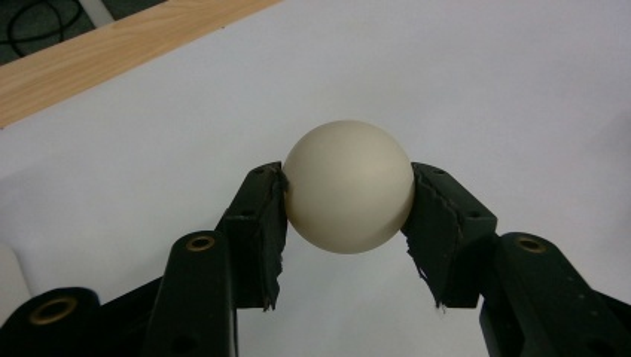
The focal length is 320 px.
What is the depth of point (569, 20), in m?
0.341
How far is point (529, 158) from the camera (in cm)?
26.1
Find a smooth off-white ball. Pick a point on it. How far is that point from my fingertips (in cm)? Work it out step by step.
Where the fingertips would meet: pixel (343, 200), depth ≈ 11.4 cm
Smooth off-white ball: pixel (347, 168), depth ≈ 8.3 cm
Ahead = object depth − fingertip depth = 8.3 − 11.4 = -3.1 cm
Right of the fingertips ≈ -0.1 cm
Down from the fingertips ≈ -1.0 cm
Distance = √(ahead² + right² + down²) = √((-3.1)² + (-0.1)² + (-1.0)²) = 3.3 cm
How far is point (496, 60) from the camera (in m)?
0.310
